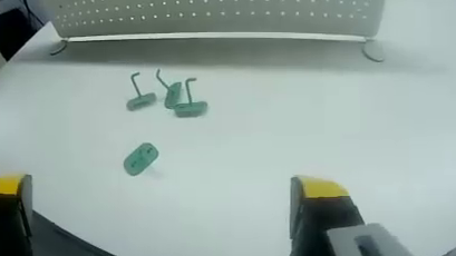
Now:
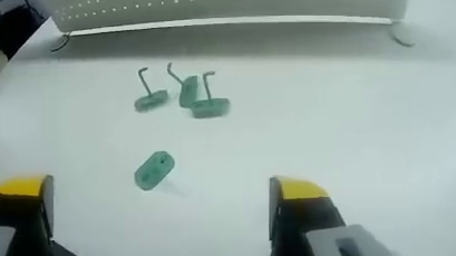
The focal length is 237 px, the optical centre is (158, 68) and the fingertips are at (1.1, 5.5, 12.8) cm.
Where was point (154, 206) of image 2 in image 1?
[140, 190]
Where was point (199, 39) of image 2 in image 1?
[185, 50]
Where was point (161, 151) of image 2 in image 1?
[147, 143]
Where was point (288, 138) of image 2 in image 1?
[259, 136]
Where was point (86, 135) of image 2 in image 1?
[80, 129]
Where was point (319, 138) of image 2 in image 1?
[287, 138]
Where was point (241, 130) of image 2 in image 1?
[219, 129]
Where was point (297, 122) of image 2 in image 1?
[267, 124]
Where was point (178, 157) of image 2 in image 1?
[162, 149]
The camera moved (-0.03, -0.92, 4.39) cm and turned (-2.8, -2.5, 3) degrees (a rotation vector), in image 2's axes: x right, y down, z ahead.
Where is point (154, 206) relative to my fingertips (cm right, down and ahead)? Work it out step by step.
In image 1: (140, 190)
Lens distortion: too large to triangulate
Depth ≈ 20.0 cm
Right of the camera ≈ -0.4 cm
Down from the camera ≈ 13.3 cm
Offset = (right, down, depth) - fingertips = (-0.4, 13.3, 20.0) - (1.1, 5.5, 12.8) = (-1.5, 7.8, 7.2) cm
Between the fingers? no
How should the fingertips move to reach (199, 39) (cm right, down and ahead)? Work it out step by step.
In image 1: (185, 50)
Lens distortion: small
With the camera's turn undone = (185, 50) rotated by (2.8, 2.5, -3) degrees = (194, 36)
Disparity in x = 194 - 199 = -5 px, too small to triangulate
Depth ≈ 36.6 cm
Right of the camera = (x - centre x) * depth / focal length = (199 - 158) * 36.6 / 237 = 6.3 cm
Down from the camera = (y - centre y) * depth / focal length = (39 - 68) * 36.6 / 237 = -4.5 cm
Offset = (right, down, depth) - fingertips = (6.3, -4.5, 36.6) - (1.1, 5.5, 12.8) = (5.2, -10.0, 23.8) cm
Between the fingers? no
